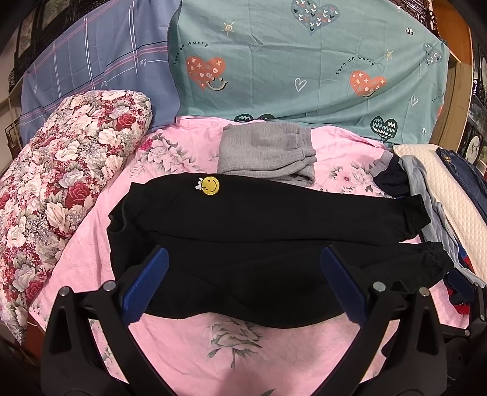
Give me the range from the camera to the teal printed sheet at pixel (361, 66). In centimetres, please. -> about 45.7cm
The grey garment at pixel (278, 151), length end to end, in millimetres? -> about 241mm
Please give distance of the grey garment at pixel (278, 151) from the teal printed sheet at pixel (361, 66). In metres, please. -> about 0.500m
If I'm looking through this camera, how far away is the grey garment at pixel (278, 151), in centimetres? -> about 43.7cm
